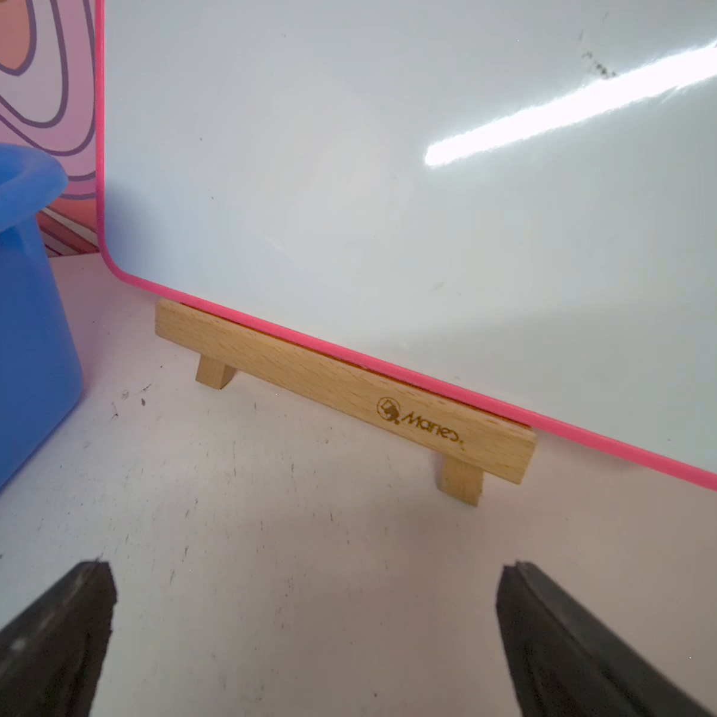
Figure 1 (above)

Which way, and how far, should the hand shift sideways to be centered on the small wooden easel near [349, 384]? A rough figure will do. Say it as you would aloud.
Right by fifteen millimetres.
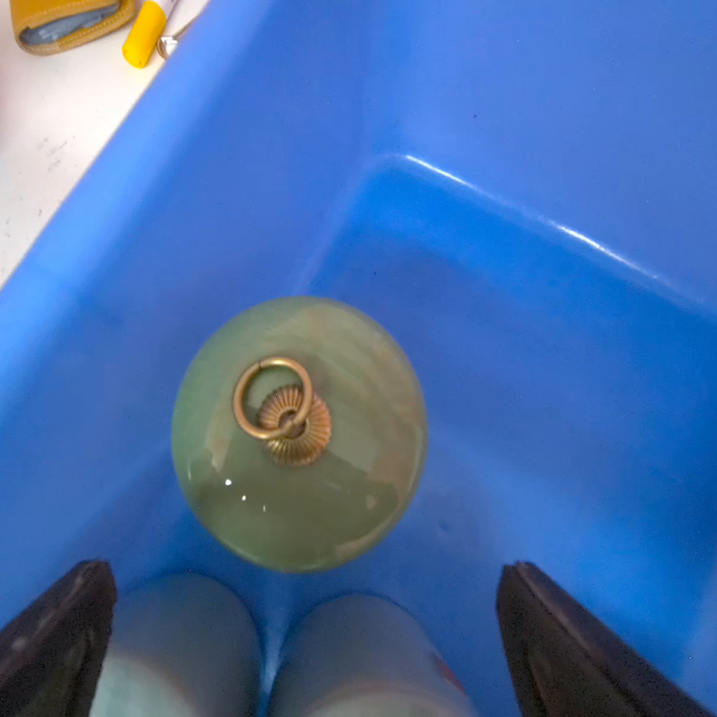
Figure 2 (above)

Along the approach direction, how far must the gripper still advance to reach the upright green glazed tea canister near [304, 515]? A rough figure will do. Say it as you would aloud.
Twenty-two millimetres.
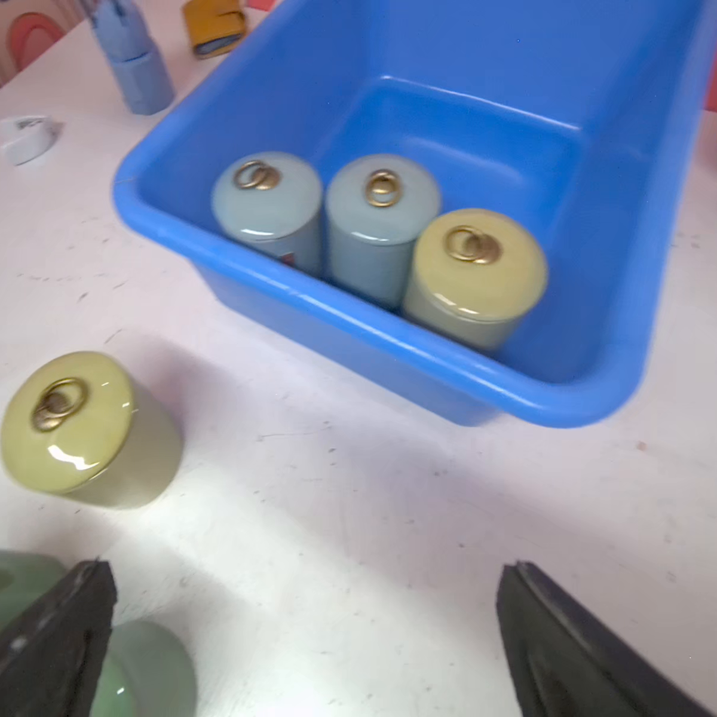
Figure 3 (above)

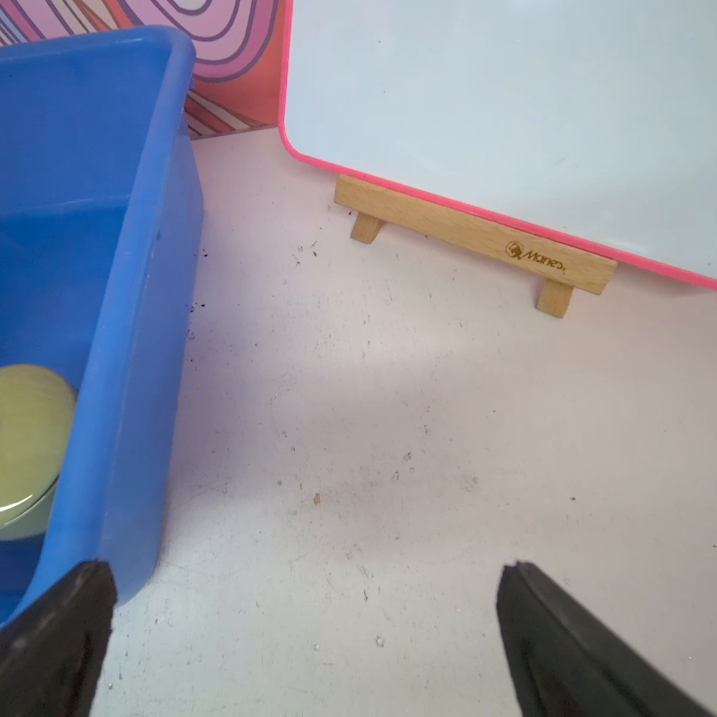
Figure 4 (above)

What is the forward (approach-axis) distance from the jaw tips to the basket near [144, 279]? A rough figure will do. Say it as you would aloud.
One hundred twenty-seven millimetres.
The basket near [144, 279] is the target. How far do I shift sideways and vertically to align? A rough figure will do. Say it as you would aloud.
Left by eighty-three millimetres, up by thirty-three millimetres.
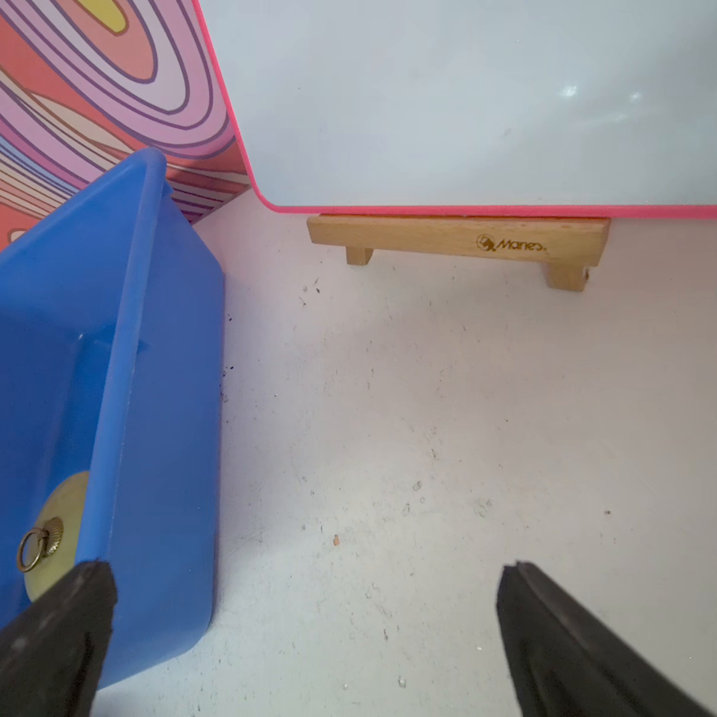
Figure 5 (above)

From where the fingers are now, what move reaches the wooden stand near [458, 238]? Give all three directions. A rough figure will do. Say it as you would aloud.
Right by eighty-seven millimetres, up by thirty-nine millimetres, forward by one hundred eighty-nine millimetres.
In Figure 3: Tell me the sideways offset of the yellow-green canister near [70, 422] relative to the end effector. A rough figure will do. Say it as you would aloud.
Left by one hundred thirty-three millimetres.
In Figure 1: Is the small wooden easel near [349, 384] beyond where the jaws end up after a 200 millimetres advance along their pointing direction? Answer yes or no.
No.
